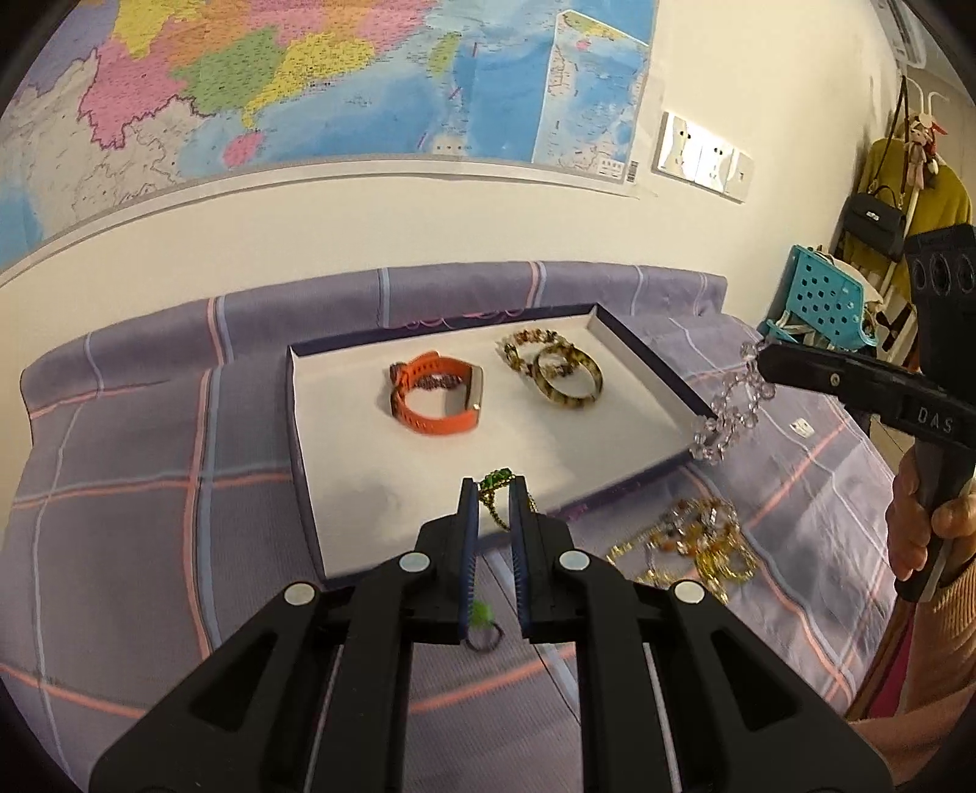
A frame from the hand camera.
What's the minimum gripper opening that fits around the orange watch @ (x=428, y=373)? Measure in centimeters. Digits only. 6.1
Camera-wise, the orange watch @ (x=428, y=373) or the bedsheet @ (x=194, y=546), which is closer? bedsheet
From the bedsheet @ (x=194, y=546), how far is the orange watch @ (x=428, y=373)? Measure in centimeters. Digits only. 20.8
